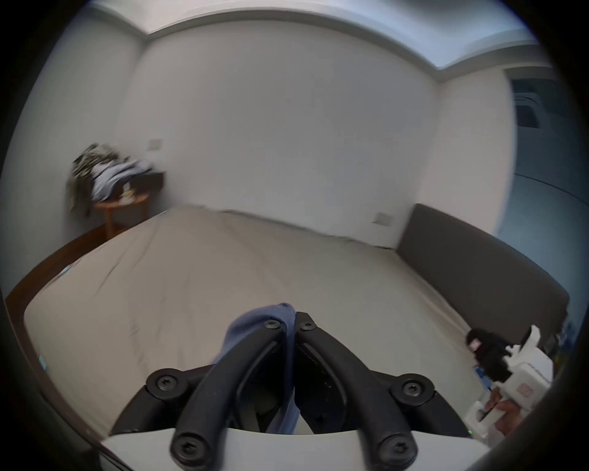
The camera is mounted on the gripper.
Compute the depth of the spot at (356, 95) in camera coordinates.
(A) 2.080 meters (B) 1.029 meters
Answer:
(B)
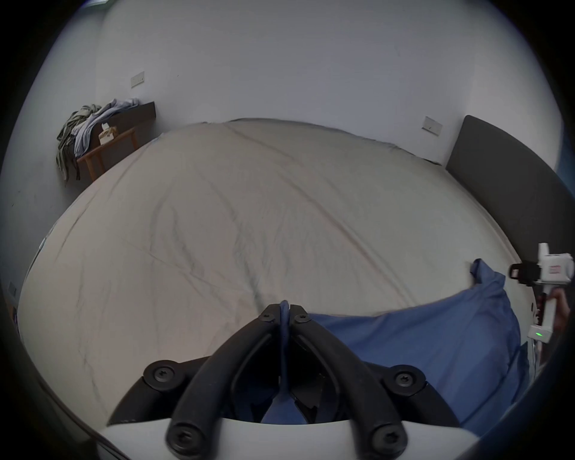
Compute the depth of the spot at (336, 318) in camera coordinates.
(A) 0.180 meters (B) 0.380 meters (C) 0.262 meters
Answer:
(A)
